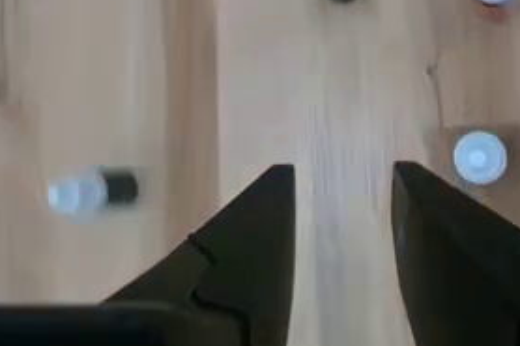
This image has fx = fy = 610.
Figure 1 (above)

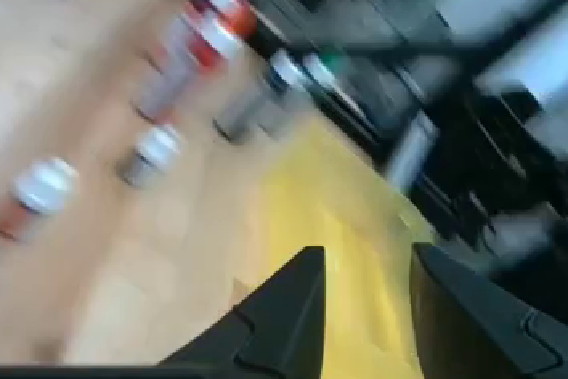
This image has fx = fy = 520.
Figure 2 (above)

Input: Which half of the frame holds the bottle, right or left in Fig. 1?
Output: right
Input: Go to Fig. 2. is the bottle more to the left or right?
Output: left
